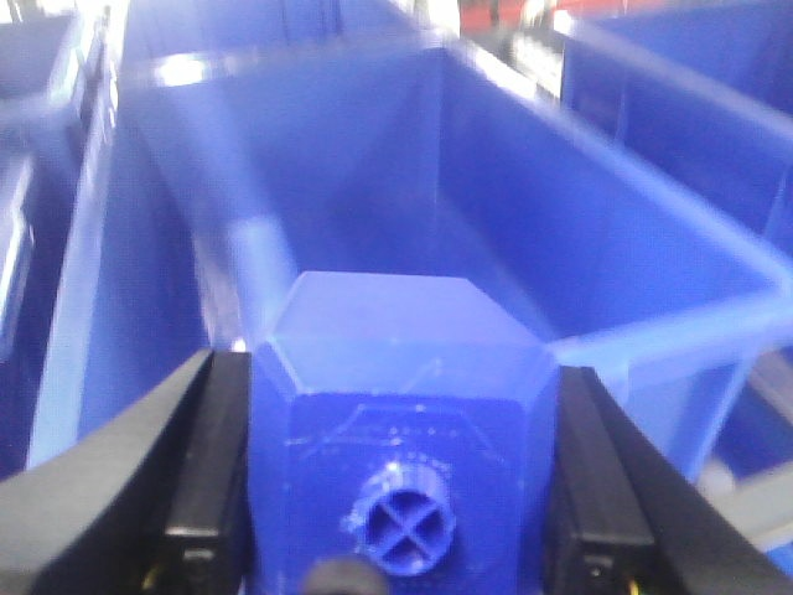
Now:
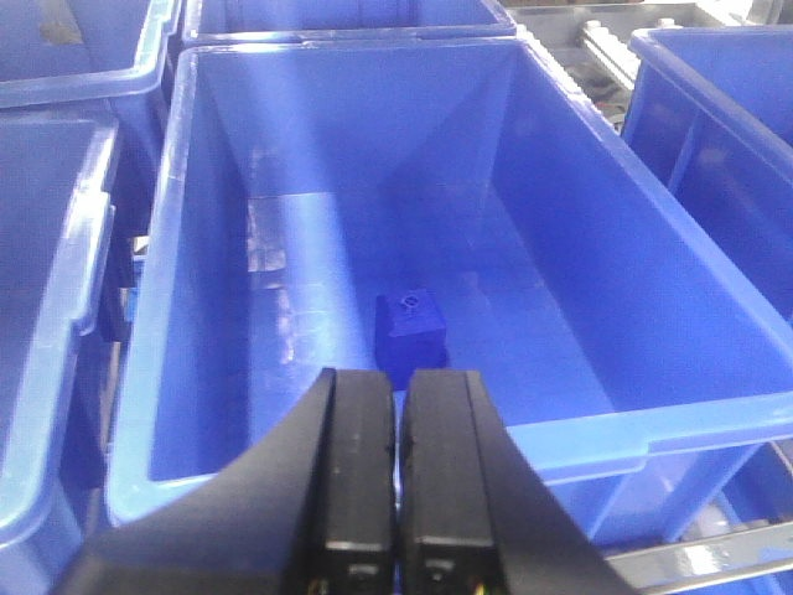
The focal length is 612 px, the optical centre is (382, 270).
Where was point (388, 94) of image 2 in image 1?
[321, 107]
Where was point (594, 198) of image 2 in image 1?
[538, 170]
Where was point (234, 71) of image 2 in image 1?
[158, 96]
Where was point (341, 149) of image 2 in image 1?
[281, 169]
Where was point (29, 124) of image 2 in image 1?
out of view
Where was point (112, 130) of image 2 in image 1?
[27, 158]
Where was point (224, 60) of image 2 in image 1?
[146, 85]
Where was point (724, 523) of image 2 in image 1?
[730, 482]
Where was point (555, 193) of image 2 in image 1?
[501, 178]
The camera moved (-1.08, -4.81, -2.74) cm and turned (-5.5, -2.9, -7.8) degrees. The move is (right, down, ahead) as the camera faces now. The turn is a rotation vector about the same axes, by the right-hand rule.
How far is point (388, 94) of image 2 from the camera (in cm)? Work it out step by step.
Same point in image 1: (321, 107)
Lens distortion: small
With the camera's turn undone = (321, 107) rotated by (5.5, 2.9, 7.8) degrees = (378, 38)
Disparity in y = 38 - 94 = -56 px
Pixels from centre = 38 - 270 = -232 px
Depth = (focal length * move down - pixels from centre * move ahead) / disparity = (612 * (-4.81) - (-232) * (-2.74)) / (-56) = (-2943.72 - 635.68) / (-56) = -3579.4 / (-56) = 63.9 cm
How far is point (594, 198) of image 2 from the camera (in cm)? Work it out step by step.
Same point in image 1: (538, 170)
Lens distortion: small
With the camera's turn undone = (538, 170) rotated by (5.5, 2.9, 7.8) degrees = (591, 132)
Disparity in y = 132 - 198 = -66 px
Pixels from centre = 132 - 270 = -138 px
Depth = (focal length * move down - pixels from centre * move ahead) / disparity = (612 * (-4.81) - (-138) * (-2.74)) / (-66) = (-2943.72 - 378.12) / (-66) = -3321.84 / (-66) = 50.3 cm
